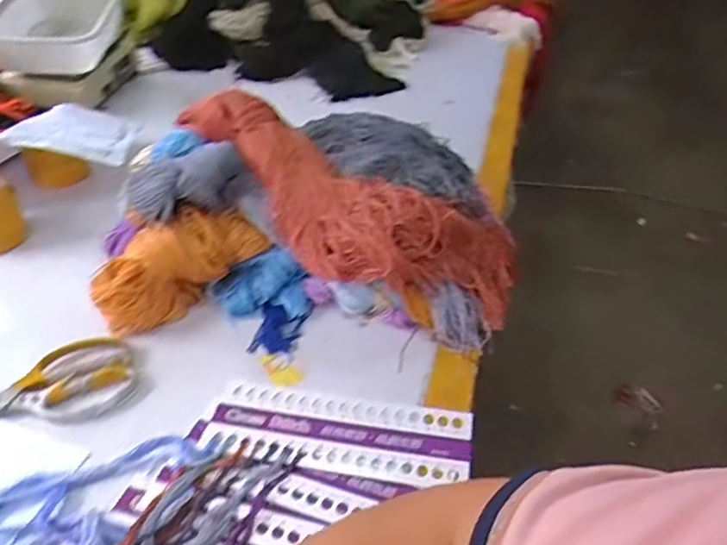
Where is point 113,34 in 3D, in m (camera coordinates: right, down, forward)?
(-0.470, -0.448, 1.141)

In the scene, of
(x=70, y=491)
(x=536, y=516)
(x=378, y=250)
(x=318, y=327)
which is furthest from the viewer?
(x=318, y=327)

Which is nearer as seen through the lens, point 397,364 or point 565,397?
point 397,364

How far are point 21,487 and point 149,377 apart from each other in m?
0.144

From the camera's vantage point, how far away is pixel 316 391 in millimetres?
607

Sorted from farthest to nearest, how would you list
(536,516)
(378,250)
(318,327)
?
(318,327), (378,250), (536,516)

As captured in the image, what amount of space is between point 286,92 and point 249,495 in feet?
2.953

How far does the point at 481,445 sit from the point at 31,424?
1.101 metres

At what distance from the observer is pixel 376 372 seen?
630mm

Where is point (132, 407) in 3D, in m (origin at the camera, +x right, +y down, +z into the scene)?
(-0.223, 0.130, 0.586)

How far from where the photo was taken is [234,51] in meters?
1.334

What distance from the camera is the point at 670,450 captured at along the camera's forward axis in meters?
1.430

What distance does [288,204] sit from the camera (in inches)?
26.27

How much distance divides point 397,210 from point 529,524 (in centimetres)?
41.5

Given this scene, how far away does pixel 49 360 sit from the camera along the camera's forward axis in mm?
619

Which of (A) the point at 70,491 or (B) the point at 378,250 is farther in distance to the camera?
(B) the point at 378,250

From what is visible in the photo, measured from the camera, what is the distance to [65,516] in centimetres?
49.8

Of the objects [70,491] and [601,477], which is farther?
[70,491]

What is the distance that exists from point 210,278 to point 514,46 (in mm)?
1242

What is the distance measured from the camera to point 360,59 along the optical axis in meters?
1.259

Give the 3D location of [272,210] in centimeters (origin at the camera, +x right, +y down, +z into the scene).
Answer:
(-10.0, -6.7, 66.5)

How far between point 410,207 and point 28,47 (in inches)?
31.23

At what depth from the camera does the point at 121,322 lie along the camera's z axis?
64.5 centimetres
